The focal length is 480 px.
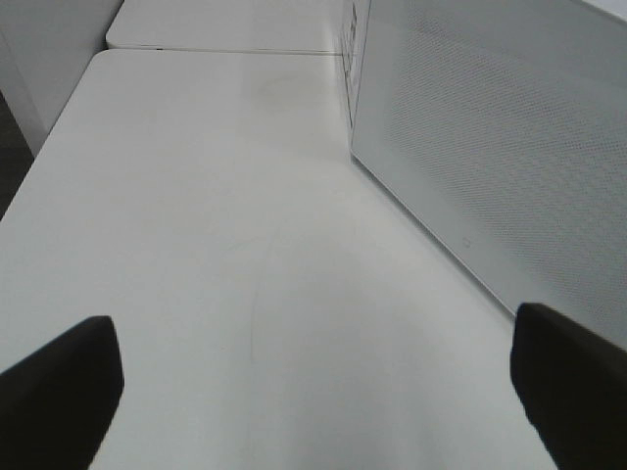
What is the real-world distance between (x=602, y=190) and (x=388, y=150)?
0.223m

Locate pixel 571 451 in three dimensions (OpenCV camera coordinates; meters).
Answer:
(0.052, 0.048, 0.098)

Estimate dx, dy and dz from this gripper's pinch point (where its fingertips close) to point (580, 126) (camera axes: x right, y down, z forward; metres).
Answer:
(0.149, -0.080, 0.150)

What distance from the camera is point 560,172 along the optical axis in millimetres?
294

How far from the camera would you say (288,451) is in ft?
1.092

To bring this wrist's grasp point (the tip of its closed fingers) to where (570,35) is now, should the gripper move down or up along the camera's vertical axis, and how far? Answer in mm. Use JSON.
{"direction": "up", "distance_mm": 126}

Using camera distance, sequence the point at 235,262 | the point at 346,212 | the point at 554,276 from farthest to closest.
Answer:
1. the point at 346,212
2. the point at 235,262
3. the point at 554,276

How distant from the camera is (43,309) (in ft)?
1.325

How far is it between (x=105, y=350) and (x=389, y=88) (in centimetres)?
37.1

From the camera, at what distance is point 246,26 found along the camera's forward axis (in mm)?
758

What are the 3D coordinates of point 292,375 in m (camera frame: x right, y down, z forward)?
(-0.015, 0.124, 0.371)

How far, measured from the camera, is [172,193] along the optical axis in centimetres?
50.3

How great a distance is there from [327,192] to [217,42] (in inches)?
13.76

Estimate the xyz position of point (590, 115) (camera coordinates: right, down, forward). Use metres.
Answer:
(0.150, -0.053, 0.264)

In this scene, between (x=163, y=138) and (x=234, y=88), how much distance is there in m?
0.130

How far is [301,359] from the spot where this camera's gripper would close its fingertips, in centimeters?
27.2

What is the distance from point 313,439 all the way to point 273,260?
160 millimetres

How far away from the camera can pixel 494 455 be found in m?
0.336

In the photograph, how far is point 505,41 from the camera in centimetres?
30.1

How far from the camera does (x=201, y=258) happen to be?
0.446 meters

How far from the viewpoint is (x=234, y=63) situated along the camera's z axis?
682 millimetres

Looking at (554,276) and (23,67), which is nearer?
(554,276)

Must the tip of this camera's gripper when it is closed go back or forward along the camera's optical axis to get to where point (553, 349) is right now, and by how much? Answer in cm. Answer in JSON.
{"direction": "back", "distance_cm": 1.8}

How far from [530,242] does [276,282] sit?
20.9cm

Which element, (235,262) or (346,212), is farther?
(346,212)

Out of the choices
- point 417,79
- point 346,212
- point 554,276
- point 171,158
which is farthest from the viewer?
point 171,158

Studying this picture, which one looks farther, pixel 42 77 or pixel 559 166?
pixel 42 77
